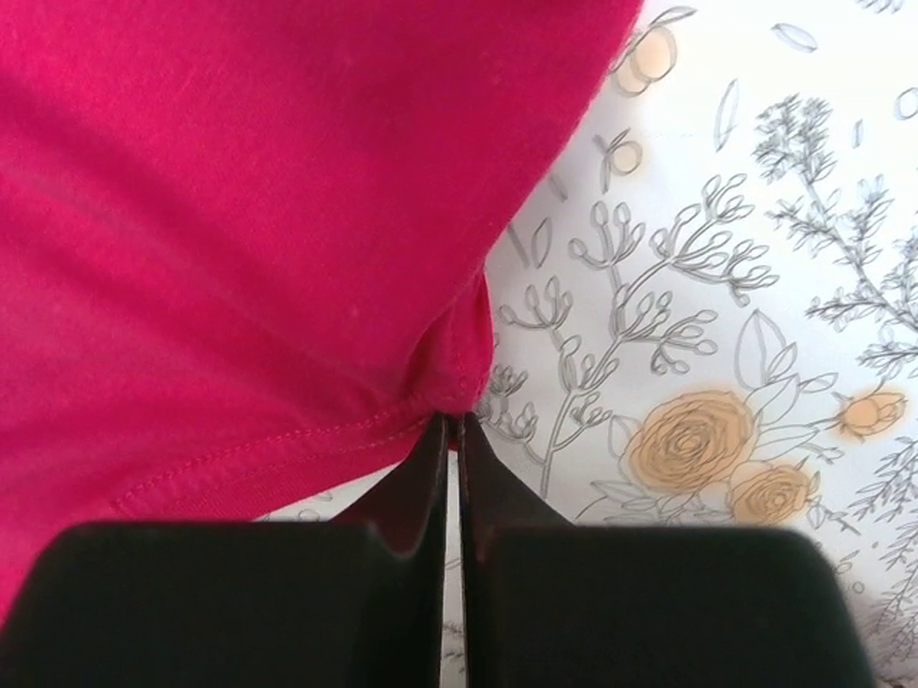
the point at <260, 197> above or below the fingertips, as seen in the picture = above
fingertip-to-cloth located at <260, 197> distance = 72 millimeters
